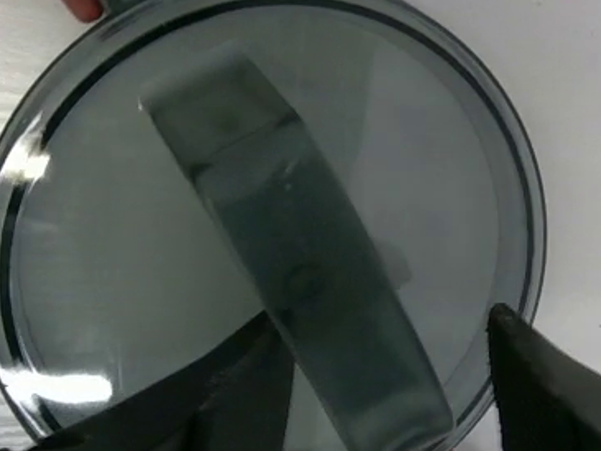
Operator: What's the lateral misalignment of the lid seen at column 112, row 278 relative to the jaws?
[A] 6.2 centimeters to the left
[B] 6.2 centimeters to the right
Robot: A
